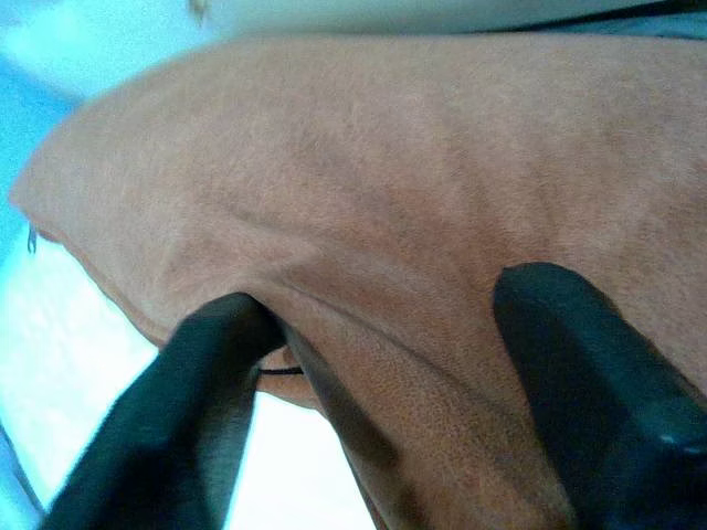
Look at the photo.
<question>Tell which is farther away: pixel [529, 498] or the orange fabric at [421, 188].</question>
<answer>the orange fabric at [421, 188]</answer>
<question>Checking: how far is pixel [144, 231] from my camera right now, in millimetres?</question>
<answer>Pixel [144, 231] sits about 150 mm away.</answer>
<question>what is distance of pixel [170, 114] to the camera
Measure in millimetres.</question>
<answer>Maybe 175 mm.</answer>
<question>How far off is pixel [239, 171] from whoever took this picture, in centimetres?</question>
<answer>About 14.0 cm from the camera.</answer>
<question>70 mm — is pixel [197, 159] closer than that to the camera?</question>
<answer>nope</answer>
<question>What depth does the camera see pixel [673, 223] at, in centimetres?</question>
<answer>Somewhere near 9.3 cm.</answer>
